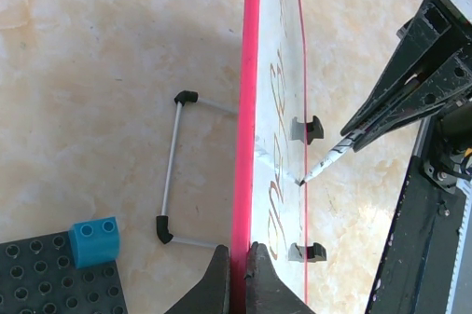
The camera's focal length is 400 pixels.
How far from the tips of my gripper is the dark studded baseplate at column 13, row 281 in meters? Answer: 0.222
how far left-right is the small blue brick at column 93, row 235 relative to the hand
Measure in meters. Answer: 0.110 to the left
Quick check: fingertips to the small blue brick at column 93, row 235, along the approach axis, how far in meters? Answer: 0.092
